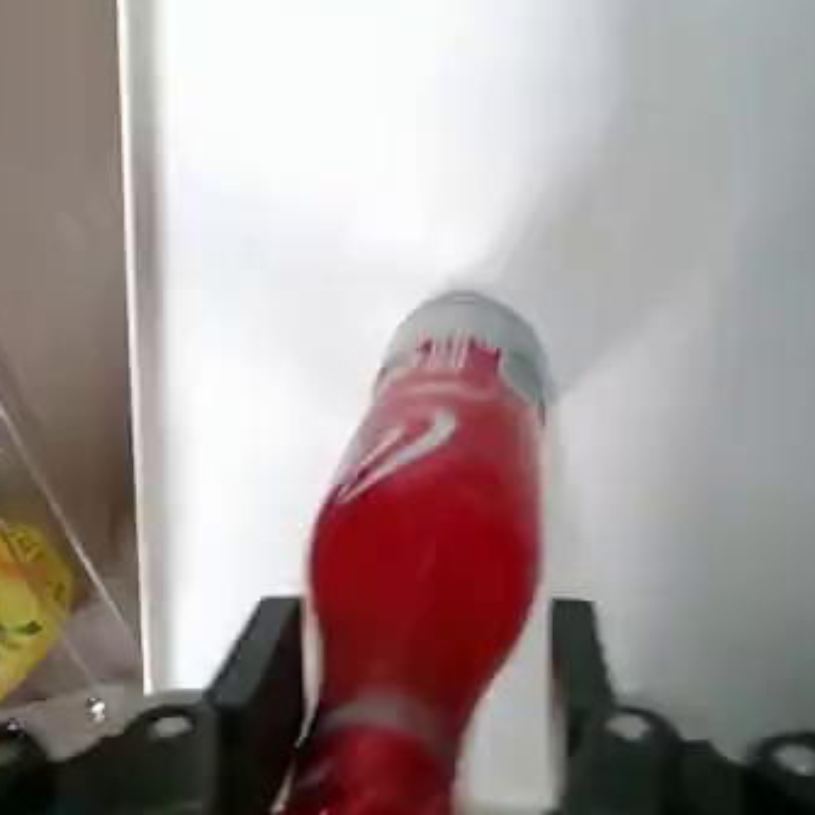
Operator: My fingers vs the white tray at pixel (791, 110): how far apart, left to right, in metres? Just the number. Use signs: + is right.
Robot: +0.095
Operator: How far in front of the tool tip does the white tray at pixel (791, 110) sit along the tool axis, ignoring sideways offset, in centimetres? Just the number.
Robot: 12.7
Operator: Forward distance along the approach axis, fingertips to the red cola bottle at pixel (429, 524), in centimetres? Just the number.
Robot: 1.8
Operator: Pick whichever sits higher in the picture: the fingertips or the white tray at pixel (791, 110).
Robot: the white tray at pixel (791, 110)
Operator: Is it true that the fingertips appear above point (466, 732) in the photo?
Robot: yes
